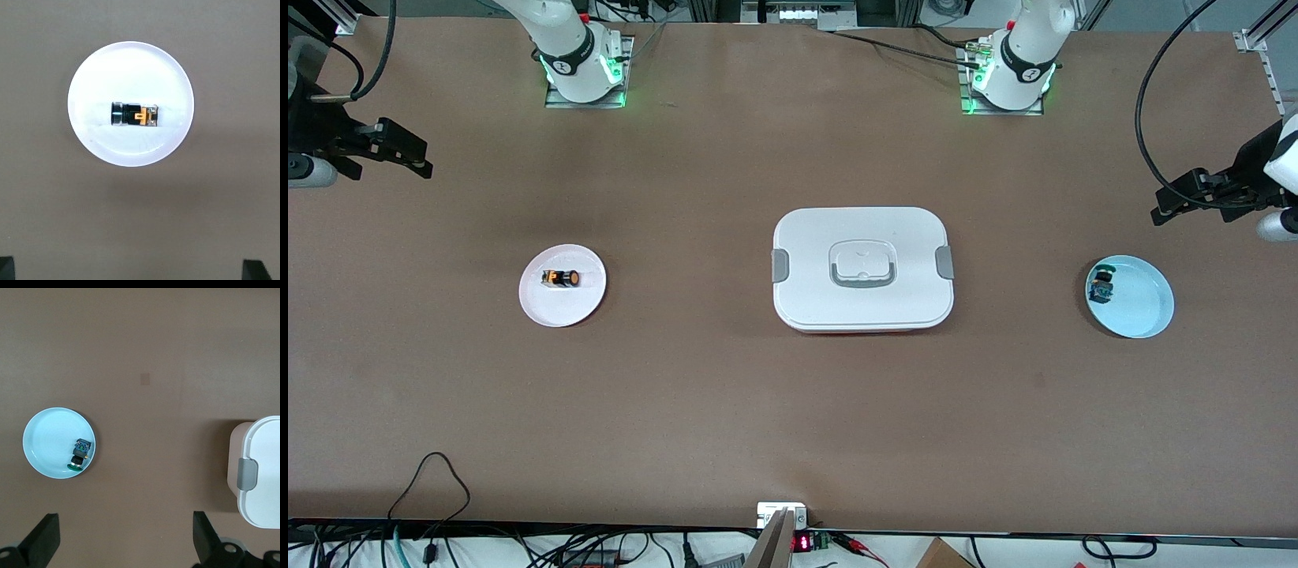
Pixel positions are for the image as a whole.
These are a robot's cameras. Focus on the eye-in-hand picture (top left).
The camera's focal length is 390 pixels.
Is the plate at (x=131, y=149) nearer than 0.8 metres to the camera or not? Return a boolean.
True
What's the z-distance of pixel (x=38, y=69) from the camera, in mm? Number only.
583
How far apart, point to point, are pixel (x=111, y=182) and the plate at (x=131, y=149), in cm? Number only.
6
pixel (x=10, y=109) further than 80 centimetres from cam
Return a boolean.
False
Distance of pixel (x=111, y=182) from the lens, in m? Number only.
0.61
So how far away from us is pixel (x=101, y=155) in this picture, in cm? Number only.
59
